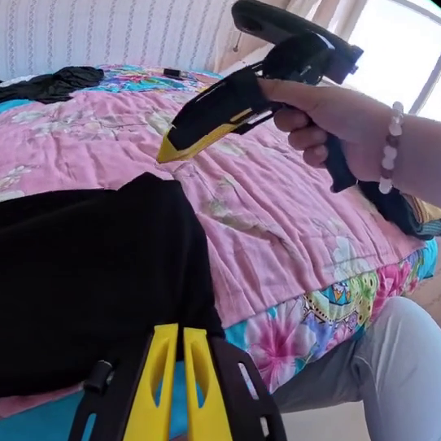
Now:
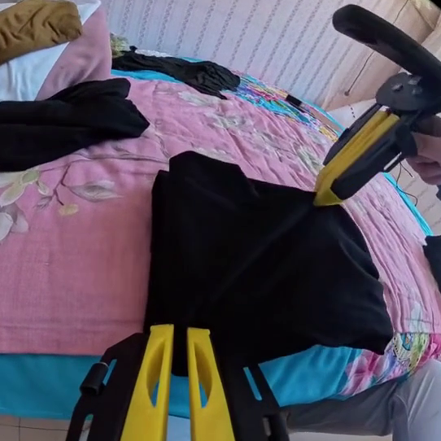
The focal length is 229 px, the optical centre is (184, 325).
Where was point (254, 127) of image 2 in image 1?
[92, 116]
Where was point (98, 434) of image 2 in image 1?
on the gripper
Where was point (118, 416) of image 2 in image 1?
on the gripper
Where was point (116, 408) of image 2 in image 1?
on the gripper
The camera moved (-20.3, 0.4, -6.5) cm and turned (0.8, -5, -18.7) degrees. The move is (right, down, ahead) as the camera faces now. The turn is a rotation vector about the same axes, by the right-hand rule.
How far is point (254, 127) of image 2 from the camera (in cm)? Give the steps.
Same point in image 1: (92, 116)
Lens distortion: too large to triangulate
Estimated depth ~ 46.0 cm
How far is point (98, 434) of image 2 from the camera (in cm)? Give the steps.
Same point in image 1: it moves with the camera, so can't triangulate
Estimated depth ~ 6.6 cm
